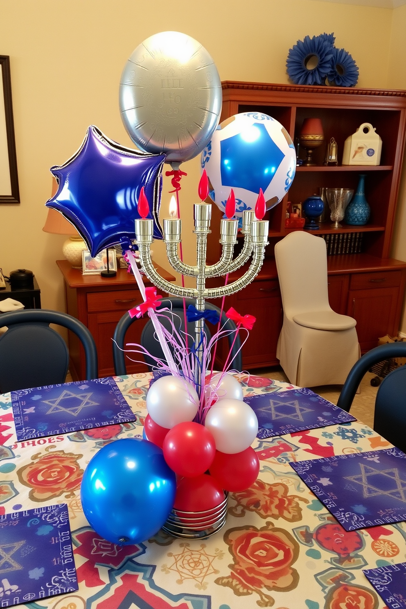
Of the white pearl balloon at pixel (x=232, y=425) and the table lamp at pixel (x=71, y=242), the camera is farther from the table lamp.
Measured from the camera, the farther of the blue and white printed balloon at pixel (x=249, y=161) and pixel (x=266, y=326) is pixel (x=266, y=326).
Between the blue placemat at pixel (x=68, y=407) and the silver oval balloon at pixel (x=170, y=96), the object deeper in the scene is the blue placemat.
